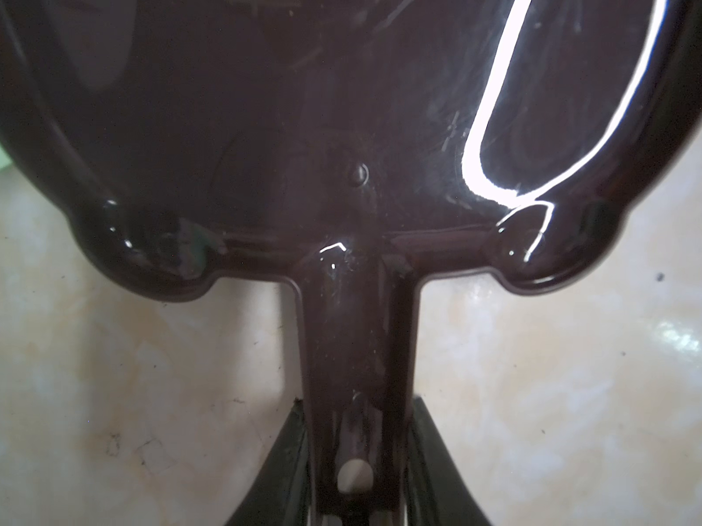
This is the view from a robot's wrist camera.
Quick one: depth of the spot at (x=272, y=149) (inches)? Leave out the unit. 3.1
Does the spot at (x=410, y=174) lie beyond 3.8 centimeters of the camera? yes
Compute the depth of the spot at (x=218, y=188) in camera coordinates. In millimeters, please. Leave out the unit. 79
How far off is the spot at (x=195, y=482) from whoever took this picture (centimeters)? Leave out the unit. 10.9
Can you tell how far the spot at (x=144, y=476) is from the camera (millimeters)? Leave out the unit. 110
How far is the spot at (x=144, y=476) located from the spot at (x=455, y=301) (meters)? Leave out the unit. 0.125
